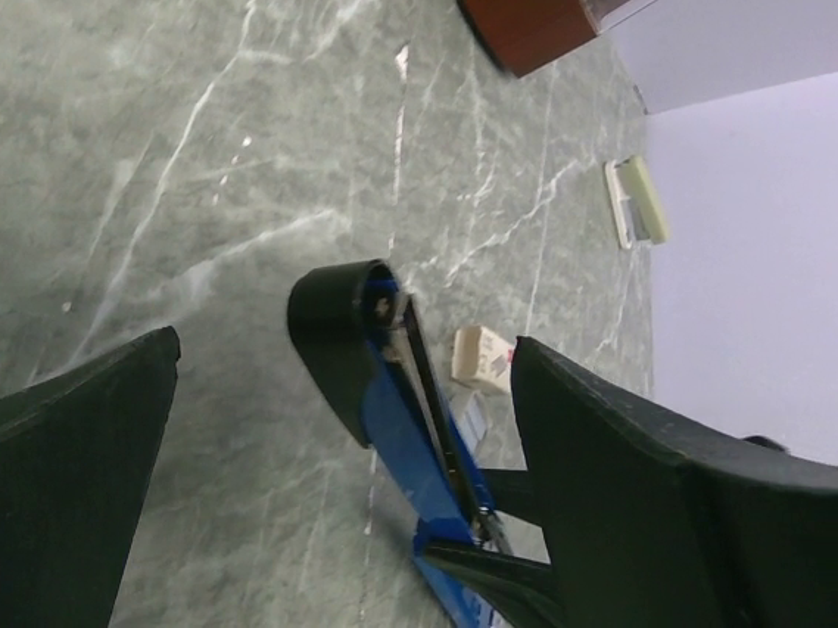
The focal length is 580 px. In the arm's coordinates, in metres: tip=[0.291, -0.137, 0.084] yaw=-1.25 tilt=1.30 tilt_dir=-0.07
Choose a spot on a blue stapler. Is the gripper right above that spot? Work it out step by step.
Blue stapler: pixel (355, 329)
Where the gripper would land: (341, 346)
Error right in the picture ≈ -0.005 m, ignoring height (the point only appears right of the landing spot because of the viewpoint)
Error up in the picture ≈ 0.003 m
Picture right, in the arm's axes = (cos(yaw), sin(yaw)) = (cos(-1.25), sin(-1.25)) = (0.315, -0.949)
Picture up, in the arm's axes = (-sin(yaw), cos(yaw)) = (0.949, 0.315)
Move = error right × picture right + error up × picture up = -0.005 × (0.315, -0.949) + 0.003 × (0.949, 0.315) = (0.001, 0.006) m
Target = tip + move = (0.291, -0.137) + (0.001, 0.006) = (0.292, -0.131) m
Distance to move = √(0.001² + 0.006²) = 0.006 m
Lined up (within 0.02 m)? 0.006 < 0.02, so yes
